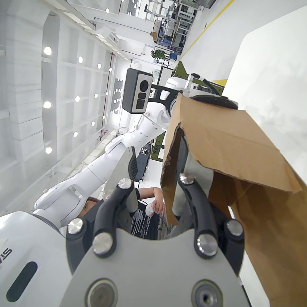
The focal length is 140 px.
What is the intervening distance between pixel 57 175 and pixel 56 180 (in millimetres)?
151

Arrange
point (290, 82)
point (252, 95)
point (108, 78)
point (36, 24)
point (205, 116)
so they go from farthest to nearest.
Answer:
point (108, 78)
point (36, 24)
point (252, 95)
point (290, 82)
point (205, 116)

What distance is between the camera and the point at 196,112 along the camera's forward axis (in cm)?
12.5

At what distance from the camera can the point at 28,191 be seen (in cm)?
410.8

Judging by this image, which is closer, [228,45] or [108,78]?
[228,45]

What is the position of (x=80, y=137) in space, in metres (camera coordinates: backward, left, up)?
(-5.565, 2.894, 0.649)

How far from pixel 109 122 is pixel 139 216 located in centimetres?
621.8

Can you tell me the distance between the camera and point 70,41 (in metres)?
3.791

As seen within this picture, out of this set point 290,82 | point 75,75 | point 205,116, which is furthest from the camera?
point 75,75

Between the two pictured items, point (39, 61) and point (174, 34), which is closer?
point (39, 61)

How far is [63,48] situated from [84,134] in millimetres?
2984

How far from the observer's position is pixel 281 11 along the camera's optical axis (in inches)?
33.40

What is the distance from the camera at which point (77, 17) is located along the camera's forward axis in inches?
122.49

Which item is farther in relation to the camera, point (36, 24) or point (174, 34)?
point (174, 34)

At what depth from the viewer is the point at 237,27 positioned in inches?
57.02

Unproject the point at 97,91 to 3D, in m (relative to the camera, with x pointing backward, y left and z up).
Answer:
(-5.594, 2.289, 2.554)

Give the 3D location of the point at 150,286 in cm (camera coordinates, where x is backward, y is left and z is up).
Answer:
(-4.9, 0.1, -4.8)

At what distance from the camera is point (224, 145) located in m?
0.097

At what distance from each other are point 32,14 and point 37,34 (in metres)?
0.406

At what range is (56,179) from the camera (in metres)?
4.951

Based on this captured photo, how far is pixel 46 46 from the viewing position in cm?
345.3

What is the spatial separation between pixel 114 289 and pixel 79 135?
20.345 ft

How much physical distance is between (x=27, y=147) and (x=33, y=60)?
7.309 feet
